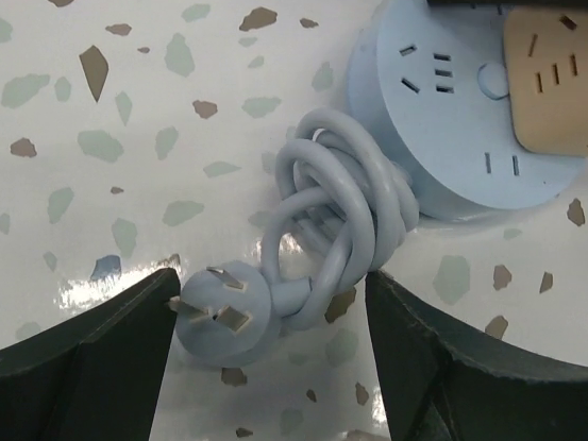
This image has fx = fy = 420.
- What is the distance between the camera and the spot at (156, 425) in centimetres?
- approximately 15.9 centimetres
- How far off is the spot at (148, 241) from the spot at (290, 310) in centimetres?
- approximately 6.9 centimetres
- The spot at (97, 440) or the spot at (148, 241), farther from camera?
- the spot at (148, 241)
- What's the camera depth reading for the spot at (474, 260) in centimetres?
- approximately 18.0 centimetres
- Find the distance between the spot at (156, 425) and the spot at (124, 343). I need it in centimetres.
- approximately 7.7 centimetres
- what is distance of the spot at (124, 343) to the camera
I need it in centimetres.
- approximately 10.0 centimetres
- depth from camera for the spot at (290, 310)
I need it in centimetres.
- approximately 14.3 centimetres
